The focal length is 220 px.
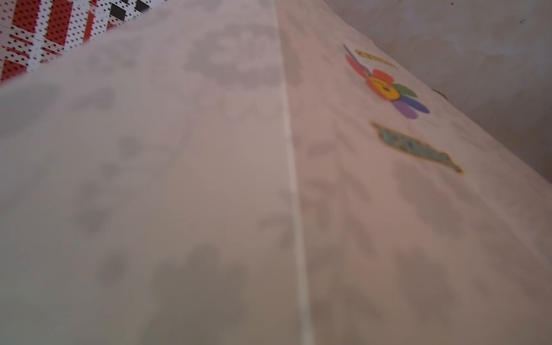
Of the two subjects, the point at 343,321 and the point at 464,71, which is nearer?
the point at 343,321

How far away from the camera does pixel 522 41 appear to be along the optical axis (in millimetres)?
137

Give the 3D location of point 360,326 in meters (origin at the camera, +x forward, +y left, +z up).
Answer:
(0.047, -0.018, -0.031)

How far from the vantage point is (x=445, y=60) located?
0.164m

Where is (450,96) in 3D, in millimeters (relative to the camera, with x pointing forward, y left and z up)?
(159, -125, 51)

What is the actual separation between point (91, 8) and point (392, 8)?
1.526 feet

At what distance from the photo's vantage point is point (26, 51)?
317mm

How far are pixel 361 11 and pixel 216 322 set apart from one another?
27.4 centimetres

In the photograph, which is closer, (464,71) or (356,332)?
(356,332)

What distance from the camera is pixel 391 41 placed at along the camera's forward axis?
0.194 metres

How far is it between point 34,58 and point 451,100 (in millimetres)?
533

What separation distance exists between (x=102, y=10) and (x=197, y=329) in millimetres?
533

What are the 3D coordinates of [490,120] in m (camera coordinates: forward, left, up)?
(0.142, -0.138, 0.031)

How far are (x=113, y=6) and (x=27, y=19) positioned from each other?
12.1 cm

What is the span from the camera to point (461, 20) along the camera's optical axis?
0.161 m

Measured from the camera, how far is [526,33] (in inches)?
5.36

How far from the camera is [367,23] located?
21.3 cm

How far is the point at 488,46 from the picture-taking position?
0.484 ft

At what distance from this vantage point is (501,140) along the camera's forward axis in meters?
0.136

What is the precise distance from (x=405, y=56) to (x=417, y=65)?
14 mm
